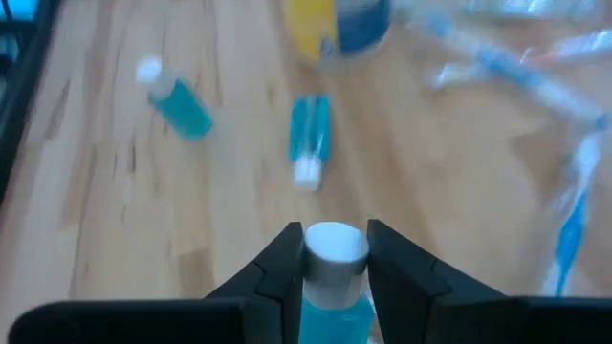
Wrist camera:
Which one is closer to the lens, the small blue bottle seen at (173, 98) or the white cap seen at (337, 243), in this image?
[A] the small blue bottle [B] the white cap
=> B
Grasp planning: width of the small blue bottle seen at (173, 98)?
[A] 3.2 centimeters [B] 1.8 centimeters [C] 10.1 centimeters [D] 5.7 centimeters
=> A
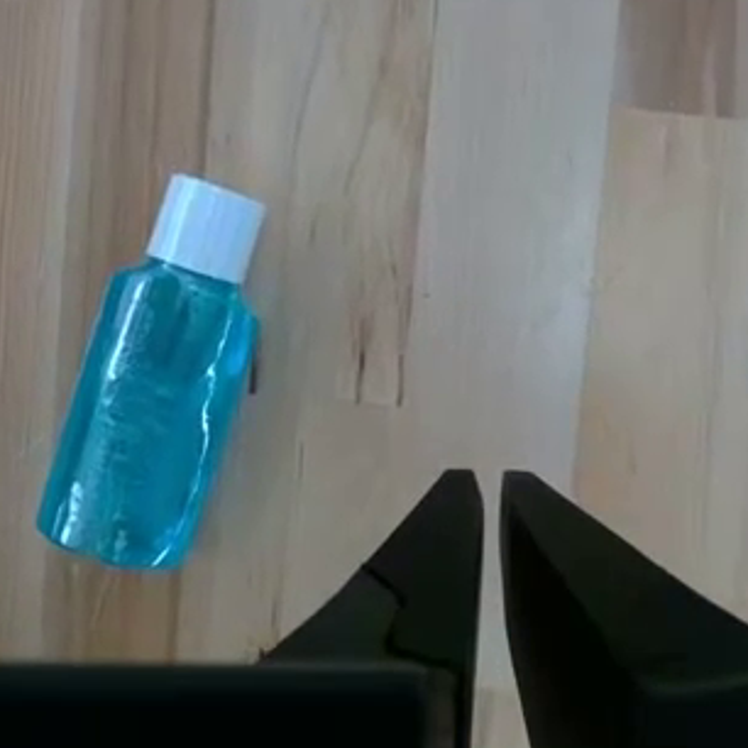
Grasp planning: width of the white cap seen at (209, 218)?
[A] 2.2 centimeters [B] 1.2 centimeters
=> A
